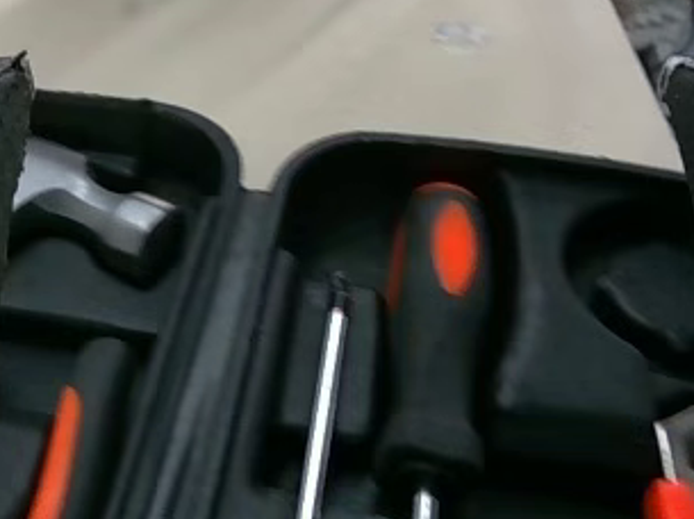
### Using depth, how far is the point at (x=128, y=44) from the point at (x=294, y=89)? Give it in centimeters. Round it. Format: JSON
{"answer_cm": 7}

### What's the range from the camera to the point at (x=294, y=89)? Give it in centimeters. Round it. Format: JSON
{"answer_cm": 31}

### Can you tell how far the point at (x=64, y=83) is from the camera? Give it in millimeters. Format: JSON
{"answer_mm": 308}

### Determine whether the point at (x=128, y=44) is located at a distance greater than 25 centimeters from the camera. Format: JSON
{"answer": true}

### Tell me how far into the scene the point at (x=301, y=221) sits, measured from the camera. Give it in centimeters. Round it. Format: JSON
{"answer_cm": 24}

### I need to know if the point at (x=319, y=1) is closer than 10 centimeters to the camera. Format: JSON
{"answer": false}

